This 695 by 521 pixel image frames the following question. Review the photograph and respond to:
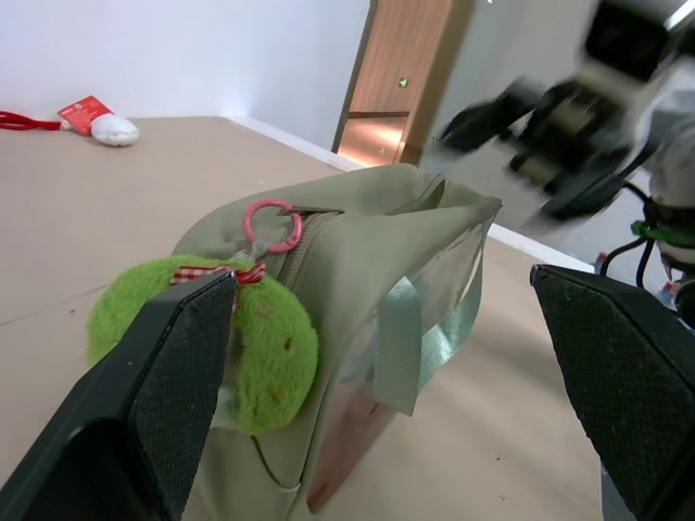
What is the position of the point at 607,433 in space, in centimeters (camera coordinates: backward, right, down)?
(-7.3, 4.4, 3.0)

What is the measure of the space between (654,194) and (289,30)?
2.756ft

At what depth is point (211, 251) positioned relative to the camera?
0.145m

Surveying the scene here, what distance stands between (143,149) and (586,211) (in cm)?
58.2

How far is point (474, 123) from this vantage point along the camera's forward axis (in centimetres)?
23.7

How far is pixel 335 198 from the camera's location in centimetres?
19.0

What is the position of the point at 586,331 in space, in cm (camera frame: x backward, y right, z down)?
(-8.0, 4.4, 1.3)

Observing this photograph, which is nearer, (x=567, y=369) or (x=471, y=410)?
(x=567, y=369)

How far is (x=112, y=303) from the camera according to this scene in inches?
5.15

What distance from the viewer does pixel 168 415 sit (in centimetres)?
6.5

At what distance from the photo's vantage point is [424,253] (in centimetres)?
16.6

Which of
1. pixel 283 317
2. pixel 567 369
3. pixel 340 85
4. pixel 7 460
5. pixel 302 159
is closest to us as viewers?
pixel 567 369

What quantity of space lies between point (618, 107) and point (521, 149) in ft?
0.166

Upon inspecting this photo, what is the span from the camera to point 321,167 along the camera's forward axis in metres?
0.781

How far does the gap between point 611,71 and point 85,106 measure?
649 mm

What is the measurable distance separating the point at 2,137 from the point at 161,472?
2.061 ft

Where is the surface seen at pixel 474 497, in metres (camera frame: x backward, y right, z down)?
(-0.260, 0.076, 0.145)

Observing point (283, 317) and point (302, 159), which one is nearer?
point (283, 317)

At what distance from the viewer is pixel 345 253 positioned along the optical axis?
149 millimetres

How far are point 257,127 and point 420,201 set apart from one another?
2.420 ft

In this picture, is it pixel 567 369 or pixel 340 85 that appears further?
pixel 340 85

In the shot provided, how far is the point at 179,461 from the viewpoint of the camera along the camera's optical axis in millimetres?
68

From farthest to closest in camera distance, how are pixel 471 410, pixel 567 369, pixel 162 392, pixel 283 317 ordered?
1. pixel 471 410
2. pixel 283 317
3. pixel 567 369
4. pixel 162 392
